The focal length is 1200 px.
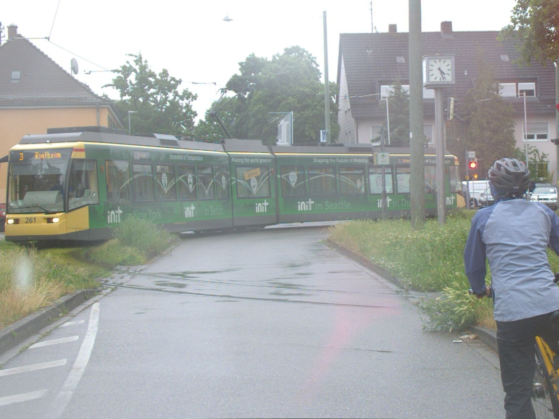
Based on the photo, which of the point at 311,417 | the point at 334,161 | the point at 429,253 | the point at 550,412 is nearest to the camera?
the point at 550,412

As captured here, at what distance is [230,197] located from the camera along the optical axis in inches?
1677

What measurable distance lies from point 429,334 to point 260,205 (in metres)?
33.2

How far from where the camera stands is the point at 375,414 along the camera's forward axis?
26.4 feet

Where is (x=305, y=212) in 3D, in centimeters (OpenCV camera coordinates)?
(103, 13, 4727)

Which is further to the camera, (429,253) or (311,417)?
(429,253)

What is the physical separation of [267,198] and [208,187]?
5046 mm

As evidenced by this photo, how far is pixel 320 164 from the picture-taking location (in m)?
47.9

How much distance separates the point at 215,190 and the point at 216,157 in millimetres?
1398

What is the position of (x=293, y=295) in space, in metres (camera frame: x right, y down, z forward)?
(0.20, 1.18, 16.55)

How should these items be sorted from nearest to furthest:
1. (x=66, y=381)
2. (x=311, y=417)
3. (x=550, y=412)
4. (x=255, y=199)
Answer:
(x=550, y=412)
(x=311, y=417)
(x=66, y=381)
(x=255, y=199)

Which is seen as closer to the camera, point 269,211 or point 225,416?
point 225,416

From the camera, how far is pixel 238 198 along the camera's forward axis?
4343cm

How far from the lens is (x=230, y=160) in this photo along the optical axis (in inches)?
1687

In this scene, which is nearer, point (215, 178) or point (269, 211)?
point (215, 178)

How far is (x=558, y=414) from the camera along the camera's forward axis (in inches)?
231

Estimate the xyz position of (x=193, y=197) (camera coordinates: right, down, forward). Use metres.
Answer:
(-2.84, -0.39, 39.40)

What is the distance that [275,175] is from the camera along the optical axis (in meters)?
46.1

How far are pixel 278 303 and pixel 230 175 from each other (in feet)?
89.3

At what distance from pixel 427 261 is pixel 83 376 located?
375 inches

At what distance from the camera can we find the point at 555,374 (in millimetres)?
6115

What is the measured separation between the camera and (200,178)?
4006 centimetres

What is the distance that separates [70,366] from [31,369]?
1.38 feet
